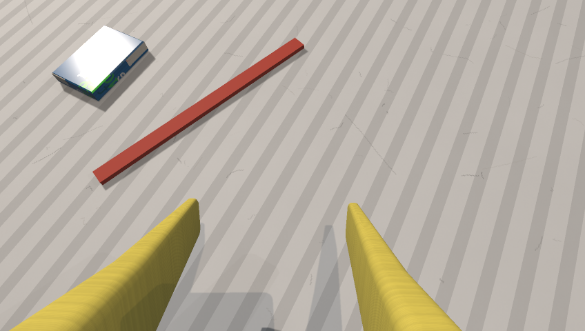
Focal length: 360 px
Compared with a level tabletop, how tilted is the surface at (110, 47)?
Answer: 0 degrees
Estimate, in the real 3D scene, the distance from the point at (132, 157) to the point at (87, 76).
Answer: 71 mm
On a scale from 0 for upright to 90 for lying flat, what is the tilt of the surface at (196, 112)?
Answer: 89 degrees
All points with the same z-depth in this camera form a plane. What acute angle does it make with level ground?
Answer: 28 degrees
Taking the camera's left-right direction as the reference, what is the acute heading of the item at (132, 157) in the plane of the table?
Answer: 41 degrees
